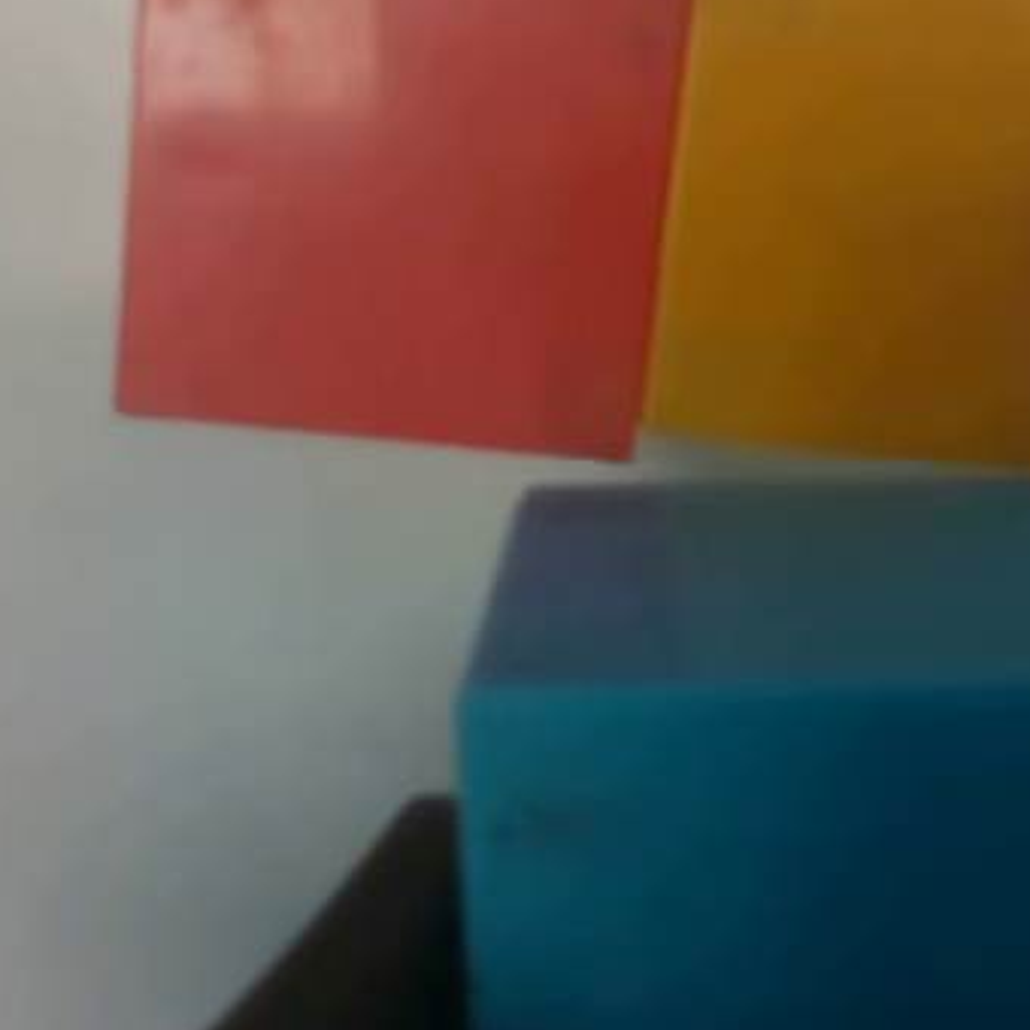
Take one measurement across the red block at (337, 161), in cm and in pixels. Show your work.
Real size ≈ 4.0 cm
Opposite edges: (134, 142), (665, 193)
Size in pixels = √((665 − 134)² + (193 − 142)²) = 533 px
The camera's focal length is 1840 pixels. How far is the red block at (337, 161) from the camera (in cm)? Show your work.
Distance from the camera = focal length × real size ÷ size in pixels = 1840 × 4.0 ÷ 533 = 13.8 cm
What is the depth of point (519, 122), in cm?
14.1
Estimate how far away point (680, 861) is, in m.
0.11
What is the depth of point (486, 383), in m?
0.14
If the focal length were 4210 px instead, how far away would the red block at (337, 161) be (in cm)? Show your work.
Distance from the camera = focal length × real size ÷ size in pixels = 4210 × 4.0 ÷ 533 = 31.6 cm
